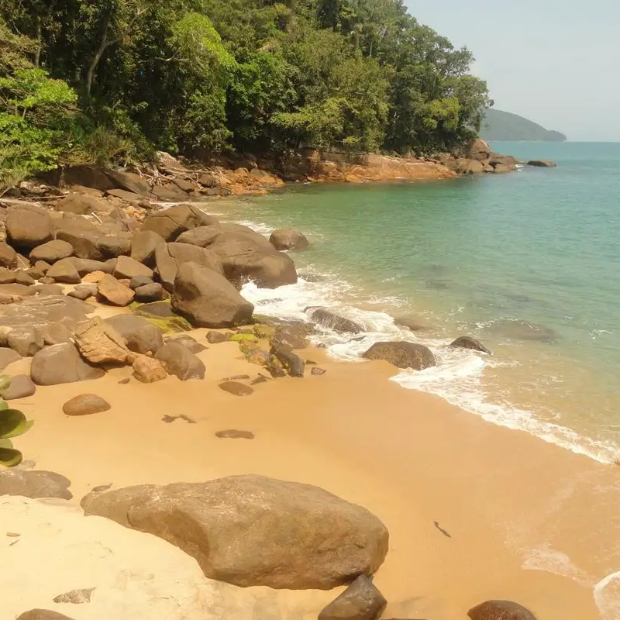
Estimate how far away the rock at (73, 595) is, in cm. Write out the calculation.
Opposite edges: (52, 599), (92, 594)
Real size ≈ 28.6 cm
Size in the image = sqrt((92 - 52)^2 + (599 - 594)^2) = 40 px
Focal length ≈ 610 px
Depth = focal length * real size / size in the image = 610 * 28.6 / 40 = 436.1 cm
